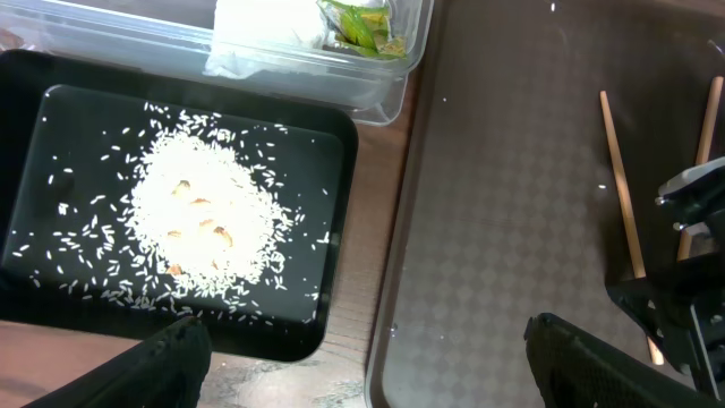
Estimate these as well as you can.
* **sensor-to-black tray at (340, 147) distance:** 12.3 inches
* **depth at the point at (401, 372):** 11.8 inches
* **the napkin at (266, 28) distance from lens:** 11.8 inches
